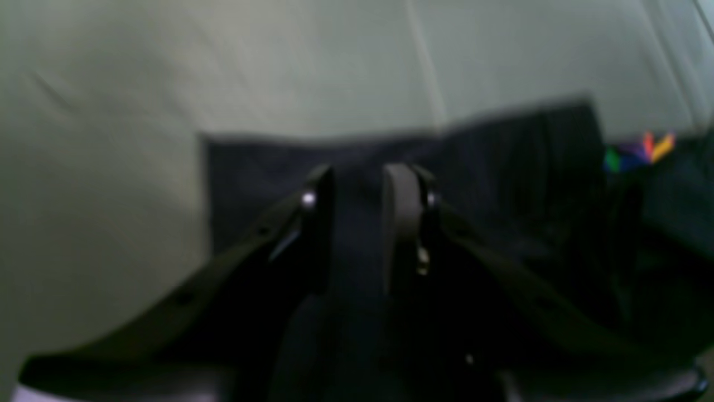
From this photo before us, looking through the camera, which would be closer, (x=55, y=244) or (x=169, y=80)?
(x=55, y=244)

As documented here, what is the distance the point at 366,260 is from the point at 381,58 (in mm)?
140

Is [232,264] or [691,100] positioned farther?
[691,100]

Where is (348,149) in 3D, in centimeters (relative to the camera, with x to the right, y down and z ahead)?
(-0.9, -3.4, 18.9)

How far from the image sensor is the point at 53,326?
0.141 m

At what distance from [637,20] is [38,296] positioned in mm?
465

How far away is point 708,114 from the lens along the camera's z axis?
0.820 feet

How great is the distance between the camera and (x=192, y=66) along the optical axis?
0.611 feet

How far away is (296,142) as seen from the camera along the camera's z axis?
0.607ft

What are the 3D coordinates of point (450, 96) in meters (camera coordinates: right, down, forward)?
(0.061, -0.075, 0.211)

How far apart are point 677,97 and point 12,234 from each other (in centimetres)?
46.0

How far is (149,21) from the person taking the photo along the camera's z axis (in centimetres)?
18.9

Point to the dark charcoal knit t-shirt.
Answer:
[474,167]

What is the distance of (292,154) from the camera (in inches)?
7.18

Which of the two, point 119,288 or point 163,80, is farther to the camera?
point 163,80

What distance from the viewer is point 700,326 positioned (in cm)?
18.6

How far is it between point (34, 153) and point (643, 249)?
1.162 ft

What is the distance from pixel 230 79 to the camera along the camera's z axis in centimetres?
18.8
